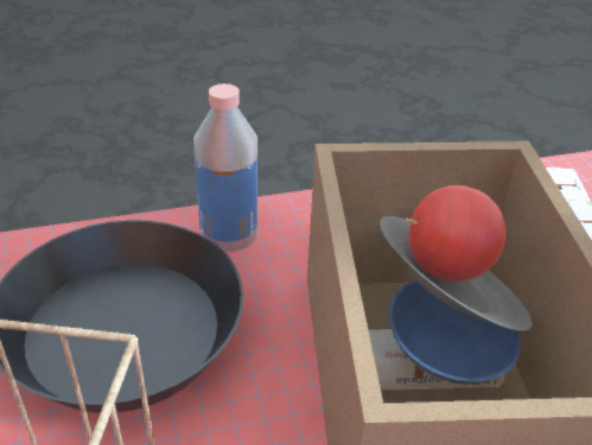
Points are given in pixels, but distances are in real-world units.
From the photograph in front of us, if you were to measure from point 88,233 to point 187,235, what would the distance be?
106 mm

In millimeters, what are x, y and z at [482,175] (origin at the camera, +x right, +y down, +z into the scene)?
(175, -45, 645)

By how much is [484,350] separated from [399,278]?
15.8 cm

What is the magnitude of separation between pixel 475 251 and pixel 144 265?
371 mm

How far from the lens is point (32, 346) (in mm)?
637

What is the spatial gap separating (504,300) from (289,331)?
0.21 metres

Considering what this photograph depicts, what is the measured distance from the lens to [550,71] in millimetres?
2590

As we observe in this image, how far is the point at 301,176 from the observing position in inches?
78.69

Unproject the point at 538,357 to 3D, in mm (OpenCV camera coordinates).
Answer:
(211, 118, 598)

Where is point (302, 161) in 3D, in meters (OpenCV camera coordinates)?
(0.021, -0.187, 2.063)

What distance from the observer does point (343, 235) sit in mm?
524

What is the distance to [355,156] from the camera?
0.62 meters

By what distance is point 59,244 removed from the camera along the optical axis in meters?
0.70

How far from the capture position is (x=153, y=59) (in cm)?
257.7

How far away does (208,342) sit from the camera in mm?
650

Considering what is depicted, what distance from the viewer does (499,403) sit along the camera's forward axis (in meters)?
0.41
